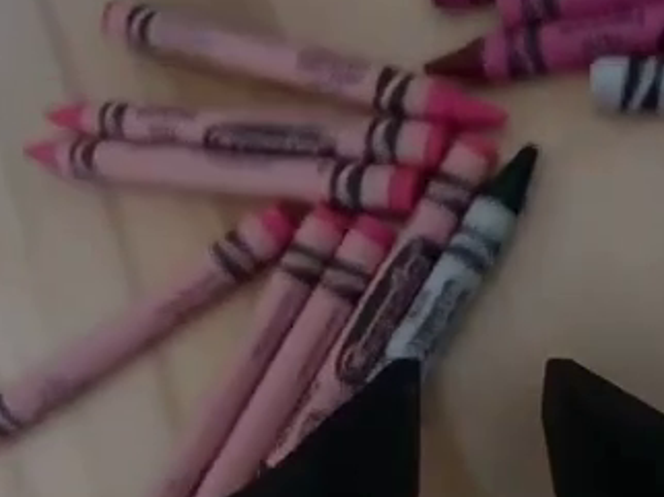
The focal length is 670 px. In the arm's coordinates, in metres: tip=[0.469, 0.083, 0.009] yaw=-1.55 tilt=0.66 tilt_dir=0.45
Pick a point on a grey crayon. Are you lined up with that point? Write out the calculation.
Grey crayon: pixel (452, 285)
Going straight down, the gripper lands at: (499, 394)
Error right in the image ≈ -0.007 m
Error up in the image ≈ 0.018 m
Image right, in the arm's axes = (cos(yaw), sin(yaw)) = (cos(-1.55), sin(-1.55)) = (0.021, -1.000)
Image up, in the arm's axes = (-sin(yaw), cos(yaw)) = (1.000, 0.021)
Move = error right * image right + error up * image up = -0.007 * (0.021, -1.000) + 0.018 * (1.000, 0.021) = (0.018, 0.007) m
Target = tip + move = (0.469, 0.083) + (0.018, 0.007) = (0.487, 0.090) m
Distance to move = sqrt(0.018^2 + 0.007^2) = 0.019 m
Lined up (within 0.02 m)? 0.019 < 0.02, so yes
